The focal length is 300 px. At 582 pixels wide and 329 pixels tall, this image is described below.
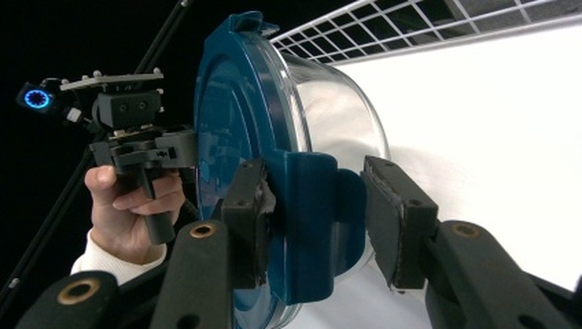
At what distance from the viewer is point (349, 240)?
0.098 metres

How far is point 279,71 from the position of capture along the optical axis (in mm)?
101

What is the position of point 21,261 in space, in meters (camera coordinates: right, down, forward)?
(-0.882, 0.318, 0.972)

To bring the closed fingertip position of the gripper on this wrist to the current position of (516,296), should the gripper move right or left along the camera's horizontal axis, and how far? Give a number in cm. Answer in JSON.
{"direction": "right", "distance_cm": 2.8}

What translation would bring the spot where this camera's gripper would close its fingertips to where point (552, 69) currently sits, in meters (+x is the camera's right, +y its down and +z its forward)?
(0.113, -0.051, 0.026)

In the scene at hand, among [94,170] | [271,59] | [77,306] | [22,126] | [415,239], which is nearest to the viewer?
[77,306]

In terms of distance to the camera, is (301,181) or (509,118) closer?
(301,181)

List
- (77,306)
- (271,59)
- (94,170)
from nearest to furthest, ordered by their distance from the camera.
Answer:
(77,306) → (271,59) → (94,170)

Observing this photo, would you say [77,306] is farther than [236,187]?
No

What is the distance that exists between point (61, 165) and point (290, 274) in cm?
115.9

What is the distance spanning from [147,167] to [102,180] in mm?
48

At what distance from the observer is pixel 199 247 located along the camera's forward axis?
59 mm

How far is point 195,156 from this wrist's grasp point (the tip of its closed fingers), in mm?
131

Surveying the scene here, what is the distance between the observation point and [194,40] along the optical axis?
3.416 feet

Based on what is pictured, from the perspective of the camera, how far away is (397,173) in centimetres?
8.7

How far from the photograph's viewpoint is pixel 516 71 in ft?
0.495

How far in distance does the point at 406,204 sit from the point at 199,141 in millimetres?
178

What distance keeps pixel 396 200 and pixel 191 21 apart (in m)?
1.132

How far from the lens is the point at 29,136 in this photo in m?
0.910

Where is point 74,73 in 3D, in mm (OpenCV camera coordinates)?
(-666, -281, 914)

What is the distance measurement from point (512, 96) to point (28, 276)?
1355 millimetres

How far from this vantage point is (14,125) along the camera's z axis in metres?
0.885

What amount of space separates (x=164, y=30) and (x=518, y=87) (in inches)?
41.56

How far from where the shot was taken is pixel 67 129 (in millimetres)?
953

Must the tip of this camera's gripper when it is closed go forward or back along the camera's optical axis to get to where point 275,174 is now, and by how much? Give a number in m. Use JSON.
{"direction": "back", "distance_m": 0.023}

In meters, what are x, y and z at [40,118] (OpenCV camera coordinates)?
(-0.768, -0.141, 0.910)
